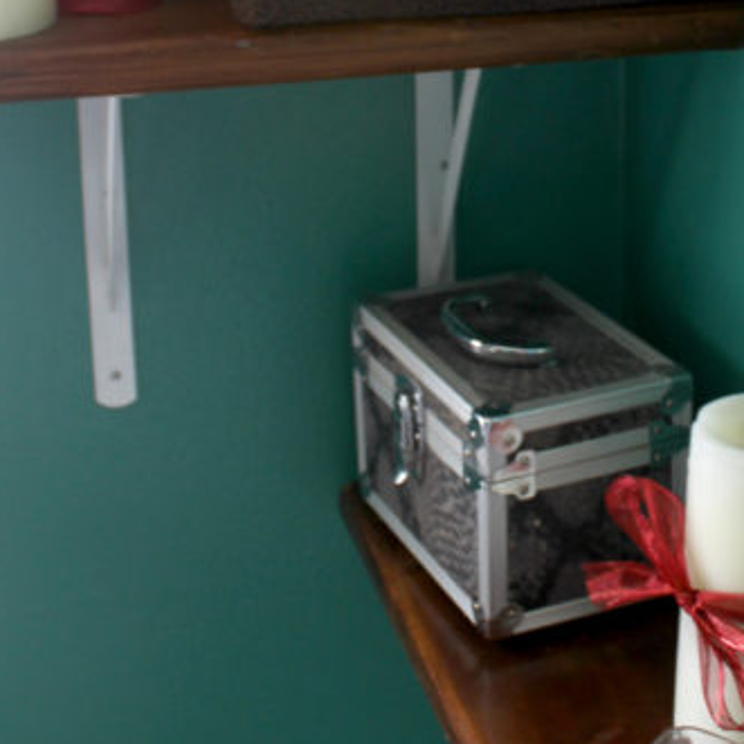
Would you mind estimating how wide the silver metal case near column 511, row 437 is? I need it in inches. 6.9
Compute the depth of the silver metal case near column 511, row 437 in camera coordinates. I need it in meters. 1.397
